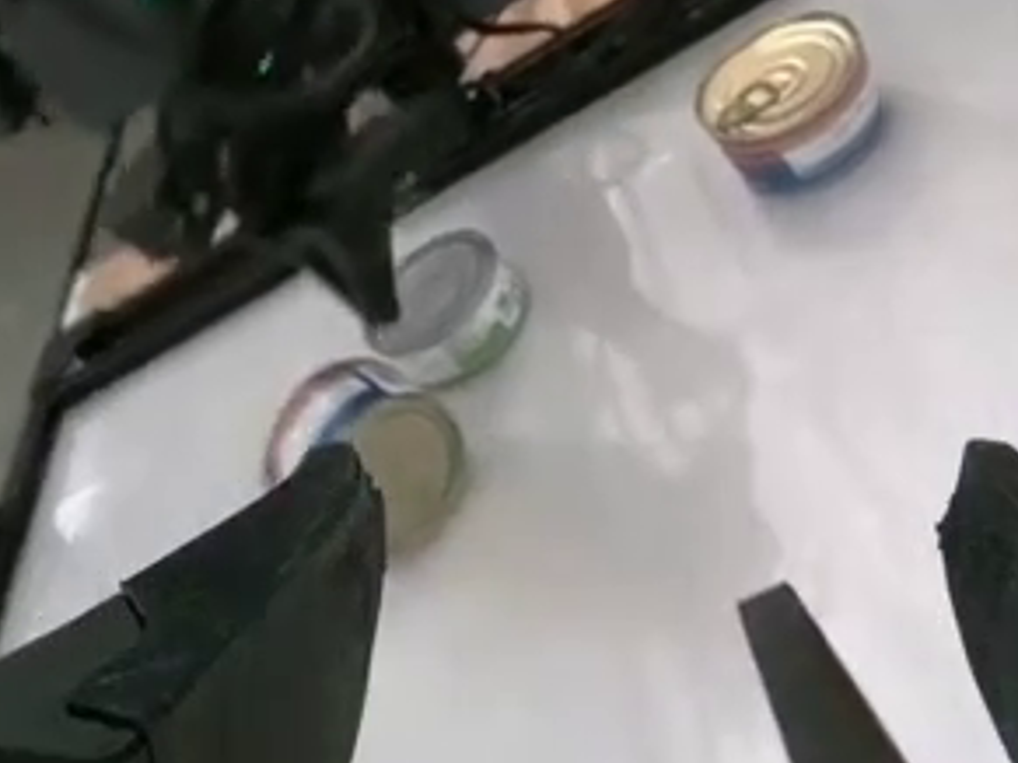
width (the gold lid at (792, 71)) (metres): 0.081
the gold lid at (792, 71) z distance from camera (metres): 0.552
